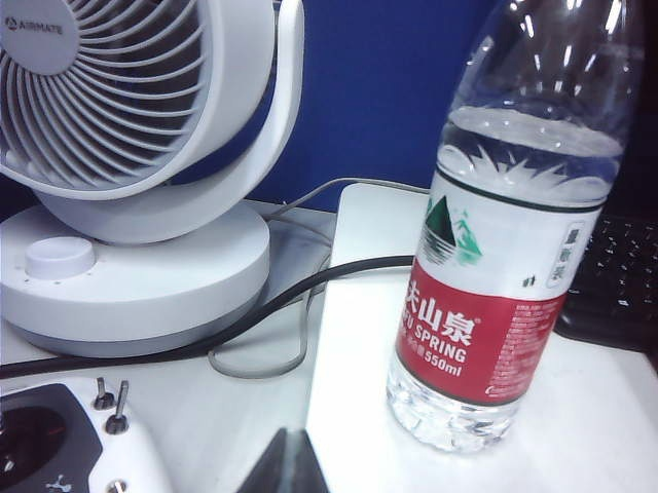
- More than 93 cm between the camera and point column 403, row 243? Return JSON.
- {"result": false}
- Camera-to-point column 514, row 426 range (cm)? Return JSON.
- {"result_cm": 23.8}
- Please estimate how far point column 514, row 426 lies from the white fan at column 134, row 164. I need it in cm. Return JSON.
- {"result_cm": 26.0}
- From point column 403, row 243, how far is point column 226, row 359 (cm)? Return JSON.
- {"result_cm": 16.5}
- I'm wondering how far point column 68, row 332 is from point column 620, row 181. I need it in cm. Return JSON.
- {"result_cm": 55.5}
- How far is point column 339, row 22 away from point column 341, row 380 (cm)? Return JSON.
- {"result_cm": 37.4}
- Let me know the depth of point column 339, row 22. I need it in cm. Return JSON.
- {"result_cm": 47.3}
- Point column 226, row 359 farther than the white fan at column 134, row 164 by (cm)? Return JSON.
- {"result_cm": 4.6}
